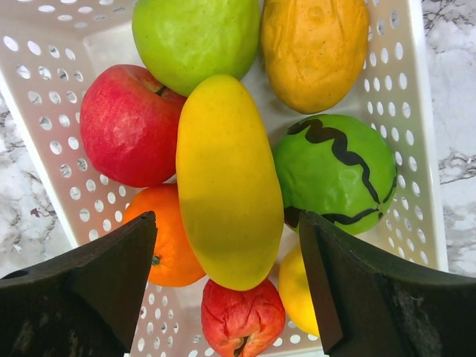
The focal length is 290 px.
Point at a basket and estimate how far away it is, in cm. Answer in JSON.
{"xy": [58, 44], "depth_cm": 19.2}
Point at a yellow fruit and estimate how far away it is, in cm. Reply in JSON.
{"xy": [227, 178], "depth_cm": 14.0}
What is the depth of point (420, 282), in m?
0.06
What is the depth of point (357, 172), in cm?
15.2
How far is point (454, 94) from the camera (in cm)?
21.2
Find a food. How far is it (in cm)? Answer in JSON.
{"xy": [242, 321], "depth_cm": 20.3}
